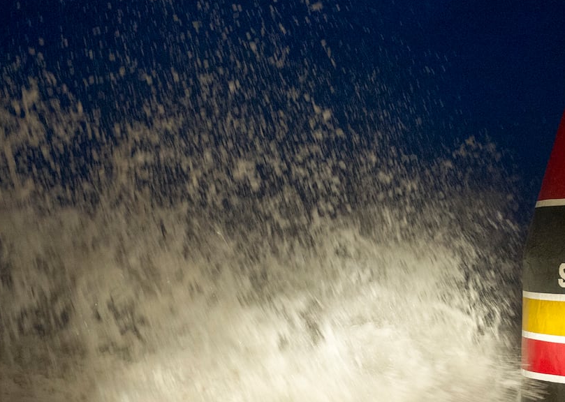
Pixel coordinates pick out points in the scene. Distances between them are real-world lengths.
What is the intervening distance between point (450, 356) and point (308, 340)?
5.41ft

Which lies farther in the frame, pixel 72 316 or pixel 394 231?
pixel 394 231

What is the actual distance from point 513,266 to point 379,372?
912 centimetres

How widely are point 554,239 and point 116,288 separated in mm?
4472

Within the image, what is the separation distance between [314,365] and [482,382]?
6.01ft

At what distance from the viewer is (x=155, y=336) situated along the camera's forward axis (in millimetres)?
8482

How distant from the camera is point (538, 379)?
6.73 m

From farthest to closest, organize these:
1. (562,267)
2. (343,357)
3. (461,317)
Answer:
(461,317)
(343,357)
(562,267)

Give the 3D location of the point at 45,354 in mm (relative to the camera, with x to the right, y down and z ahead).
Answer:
(-2215, 1446, 8707)

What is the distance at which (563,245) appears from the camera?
257 inches

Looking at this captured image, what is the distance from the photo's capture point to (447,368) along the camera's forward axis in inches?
346

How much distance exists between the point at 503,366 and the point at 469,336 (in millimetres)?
731

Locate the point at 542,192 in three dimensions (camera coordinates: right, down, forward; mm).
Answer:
(1997, -66, 6912)

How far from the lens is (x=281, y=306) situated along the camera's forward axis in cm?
883

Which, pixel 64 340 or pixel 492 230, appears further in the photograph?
pixel 492 230

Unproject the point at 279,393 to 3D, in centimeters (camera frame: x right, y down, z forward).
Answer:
(-3, 164, 771)

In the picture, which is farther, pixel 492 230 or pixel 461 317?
pixel 492 230

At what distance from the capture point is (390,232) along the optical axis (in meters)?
10.6

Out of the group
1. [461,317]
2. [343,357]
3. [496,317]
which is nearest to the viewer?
[343,357]

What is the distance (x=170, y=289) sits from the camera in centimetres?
903

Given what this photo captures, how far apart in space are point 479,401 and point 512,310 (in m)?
11.0

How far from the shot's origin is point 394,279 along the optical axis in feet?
31.6

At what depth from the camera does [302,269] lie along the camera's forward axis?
32.2ft
